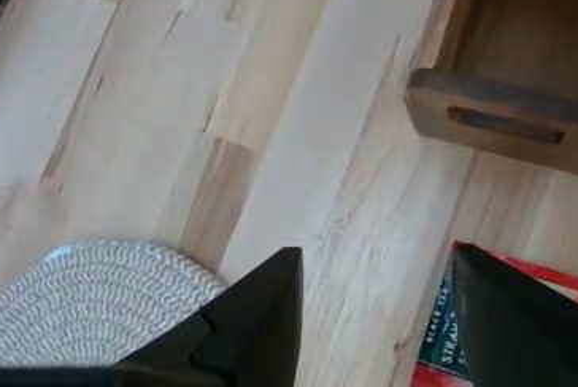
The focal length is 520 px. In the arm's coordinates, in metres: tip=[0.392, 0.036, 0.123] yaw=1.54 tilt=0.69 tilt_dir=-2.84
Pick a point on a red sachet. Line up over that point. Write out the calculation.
Red sachet: at (443, 344)
Spot straight below the gripper: (431, 306)
Error right in the picture ≈ 0.004 m
Error up in the picture ≈ -0.015 m
Picture right, in the arm's axes = (cos(yaw), sin(yaw)) = (cos(1.54), sin(1.54)) = (0.031, 1.000)
Picture up, in the arm's axes = (-sin(yaw), cos(yaw)) = (-1.000, 0.031)
Move = error right × picture right + error up × picture up = 0.004 × (0.031, 1.000) + (-0.015) × (-1.000, 0.031) = (0.015, 0.004) m
Target = tip + move = (0.392, 0.036) + (0.015, 0.004) = (0.407, 0.040) m
Length of the move = √(0.015² + 0.004²) = 0.016 m
Lined up to begin with (within 0.02 m)? 0.016 < 0.02, so yes
